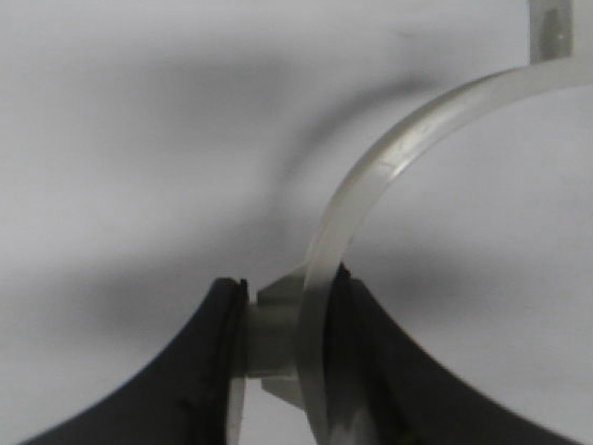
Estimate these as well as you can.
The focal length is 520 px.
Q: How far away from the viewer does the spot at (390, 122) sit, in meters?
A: 0.18 m
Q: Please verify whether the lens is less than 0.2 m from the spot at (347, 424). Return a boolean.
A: true
